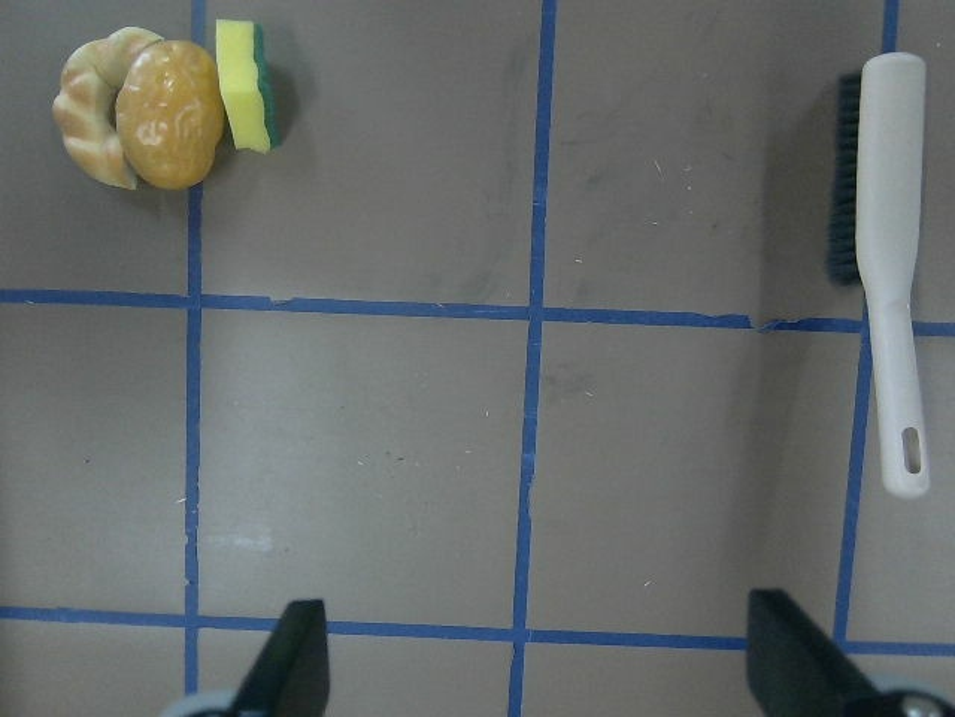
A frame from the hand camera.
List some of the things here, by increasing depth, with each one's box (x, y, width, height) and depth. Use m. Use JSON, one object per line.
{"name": "white brush", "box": [855, 52, 75, 445], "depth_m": 0.426}
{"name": "yellow green sponge", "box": [216, 19, 63, 133], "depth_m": 0.432}
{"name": "brown bread roll", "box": [115, 40, 109, 150], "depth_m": 0.438}

